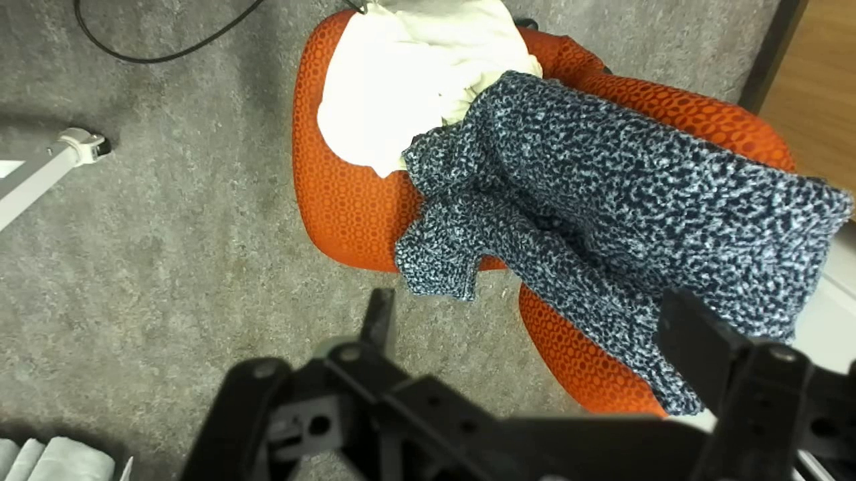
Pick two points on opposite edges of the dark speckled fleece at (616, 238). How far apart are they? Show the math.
Real size ≈ 58.2 cm
Endpoints: (412, 145), (794, 319)
Size in the image = √((794 - 412)² + (319 - 145)²) = 420 px
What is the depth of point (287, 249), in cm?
152.0
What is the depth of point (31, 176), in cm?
101.1
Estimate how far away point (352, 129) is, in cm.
82.3
